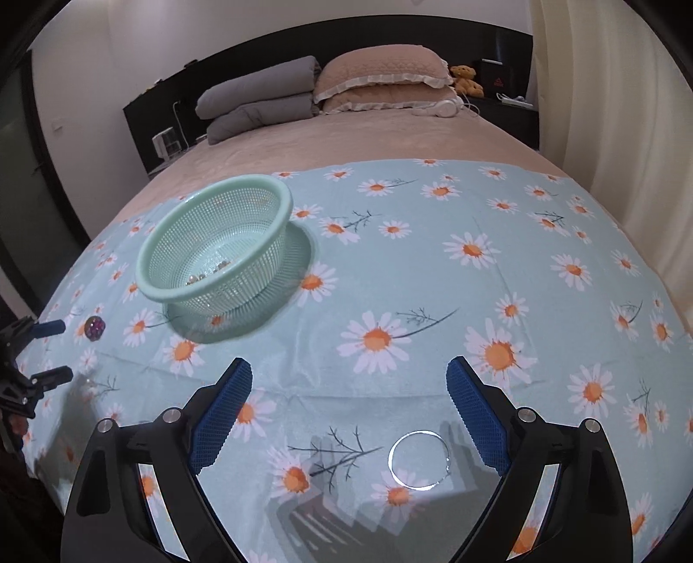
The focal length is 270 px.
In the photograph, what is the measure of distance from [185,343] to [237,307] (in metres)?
0.074

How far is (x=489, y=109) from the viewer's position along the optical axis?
99.6 centimetres

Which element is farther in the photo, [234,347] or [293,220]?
[293,220]

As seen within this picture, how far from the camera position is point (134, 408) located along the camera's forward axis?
20.0cm

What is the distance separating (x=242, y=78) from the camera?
3.113 feet

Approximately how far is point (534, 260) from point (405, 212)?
0.184m

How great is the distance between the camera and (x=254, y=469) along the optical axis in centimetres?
16.5

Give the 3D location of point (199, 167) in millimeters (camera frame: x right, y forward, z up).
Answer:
(-530, 796, 440)

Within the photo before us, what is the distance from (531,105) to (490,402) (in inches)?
67.04

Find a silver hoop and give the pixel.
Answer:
(419, 460)

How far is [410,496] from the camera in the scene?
137 mm

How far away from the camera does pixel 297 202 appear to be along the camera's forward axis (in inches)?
16.42

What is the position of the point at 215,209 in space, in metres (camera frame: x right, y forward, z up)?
(-0.191, 0.348, 0.116)

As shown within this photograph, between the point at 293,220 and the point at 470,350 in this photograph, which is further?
the point at 293,220

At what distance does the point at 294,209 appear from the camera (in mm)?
401

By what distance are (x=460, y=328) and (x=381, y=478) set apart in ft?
0.454

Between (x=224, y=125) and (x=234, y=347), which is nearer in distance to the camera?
(x=234, y=347)

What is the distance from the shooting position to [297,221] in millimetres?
374
